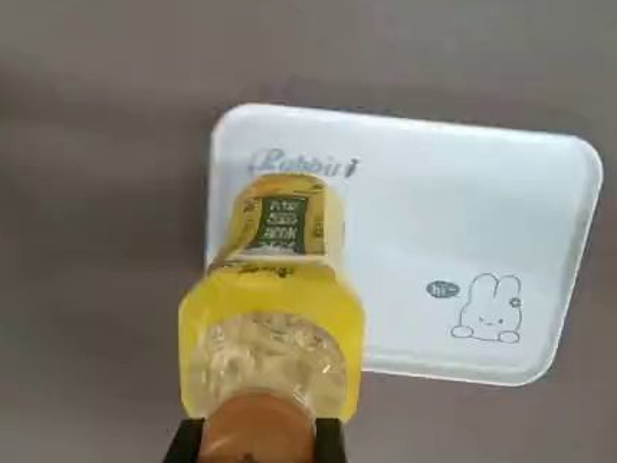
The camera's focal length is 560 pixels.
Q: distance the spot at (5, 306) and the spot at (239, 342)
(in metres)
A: 0.43m
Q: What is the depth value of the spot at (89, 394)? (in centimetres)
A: 52cm
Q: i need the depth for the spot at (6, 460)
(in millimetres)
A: 551mm
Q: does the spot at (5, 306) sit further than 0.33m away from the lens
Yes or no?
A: yes
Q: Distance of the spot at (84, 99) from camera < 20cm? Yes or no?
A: no
